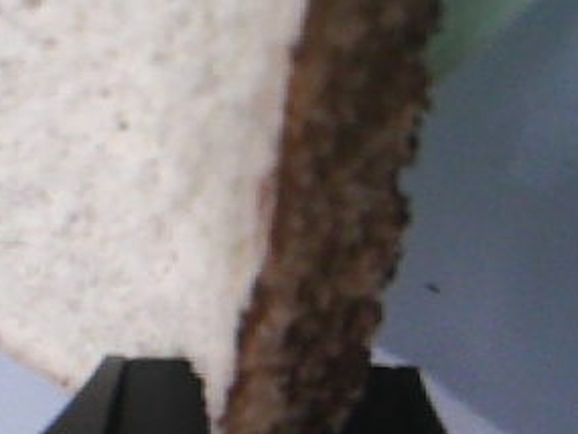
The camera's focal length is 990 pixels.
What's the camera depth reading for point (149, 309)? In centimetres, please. 13.0 centimeters
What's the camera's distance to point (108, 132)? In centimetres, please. 12.4 centimeters
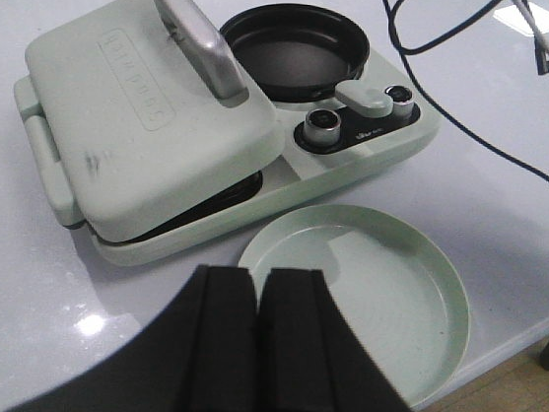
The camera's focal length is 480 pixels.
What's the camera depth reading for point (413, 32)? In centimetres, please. 67.9 centimeters
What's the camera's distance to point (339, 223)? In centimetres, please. 44.6 centimeters
